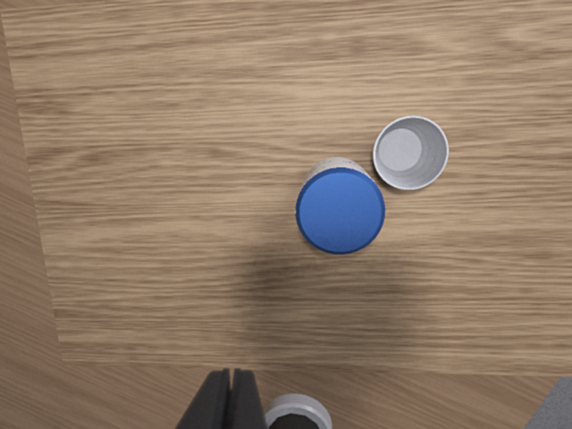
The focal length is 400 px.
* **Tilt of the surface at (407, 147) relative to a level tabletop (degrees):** 0 deg
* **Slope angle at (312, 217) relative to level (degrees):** 0 deg
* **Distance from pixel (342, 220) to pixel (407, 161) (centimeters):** 13.4 centimetres
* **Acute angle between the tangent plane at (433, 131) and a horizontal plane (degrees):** 82 deg
